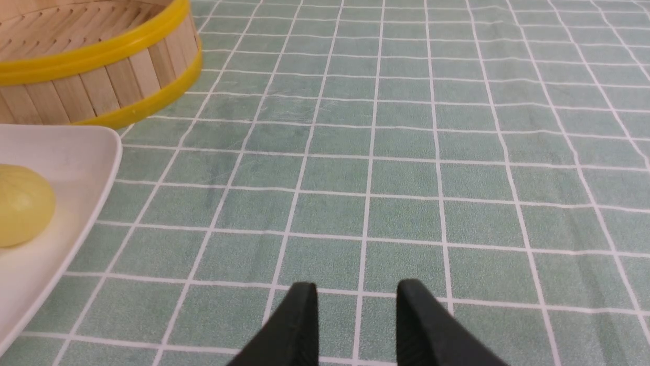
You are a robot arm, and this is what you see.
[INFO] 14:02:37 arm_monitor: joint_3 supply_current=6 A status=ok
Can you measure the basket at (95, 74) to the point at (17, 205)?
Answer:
12.4 centimeters.
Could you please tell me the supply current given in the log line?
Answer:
The supply current is 6 A.
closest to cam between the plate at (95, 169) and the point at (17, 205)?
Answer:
The point at (17, 205).
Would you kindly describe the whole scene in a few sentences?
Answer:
Most of the view is a green, cloth-like surface crossed by white lines that form a grid. At the left edge there is a round container with wooden slats and yellow bands, and below it a whitish dish with a smooth yellow object in it. Two dark gripper tips reach in from the bottom edge, and the rest of the surface is empty.
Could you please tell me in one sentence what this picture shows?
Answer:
A green surface with a white grid pattern is seen from above, with part of a wooden basket-like container and a pale dish holding a rounded yellow item at the left, and dark gripper tips at the bottom.
